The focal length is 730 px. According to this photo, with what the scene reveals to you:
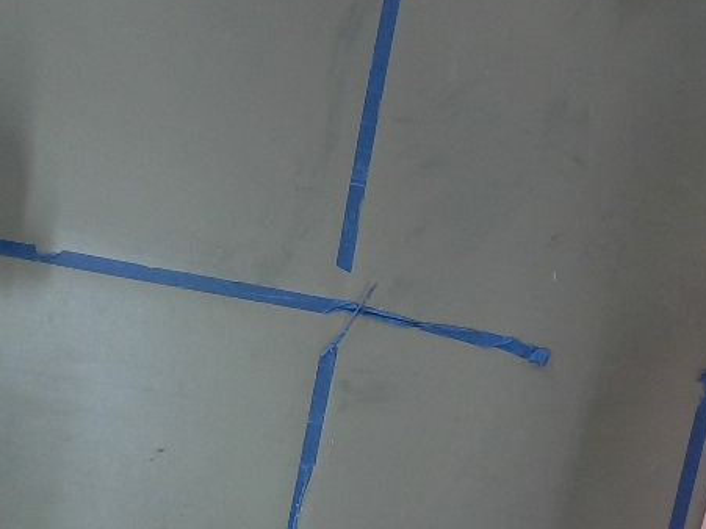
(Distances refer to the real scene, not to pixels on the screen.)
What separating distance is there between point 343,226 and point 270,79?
3.89 inches

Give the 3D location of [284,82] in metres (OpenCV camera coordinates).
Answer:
(-0.042, -0.110, 0.445)

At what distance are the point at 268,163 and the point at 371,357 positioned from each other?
135 millimetres

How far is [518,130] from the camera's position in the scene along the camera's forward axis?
44.4 cm

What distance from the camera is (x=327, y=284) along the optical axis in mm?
448

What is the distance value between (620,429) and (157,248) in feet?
1.014

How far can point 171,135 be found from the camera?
17.59 inches

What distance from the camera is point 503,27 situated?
17.42 inches

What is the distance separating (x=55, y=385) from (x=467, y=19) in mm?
338

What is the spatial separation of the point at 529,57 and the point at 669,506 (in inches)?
11.49

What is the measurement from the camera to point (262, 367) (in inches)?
17.73

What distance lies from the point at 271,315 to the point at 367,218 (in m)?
0.084

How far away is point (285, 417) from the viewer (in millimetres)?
451

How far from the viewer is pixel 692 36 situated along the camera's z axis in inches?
17.37

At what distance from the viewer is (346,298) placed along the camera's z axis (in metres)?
0.448

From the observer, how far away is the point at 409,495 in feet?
1.481

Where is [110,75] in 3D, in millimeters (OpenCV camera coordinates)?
(-147, -114, 446)

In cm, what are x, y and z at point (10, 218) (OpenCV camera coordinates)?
(-21.1, -2.8, 44.9)
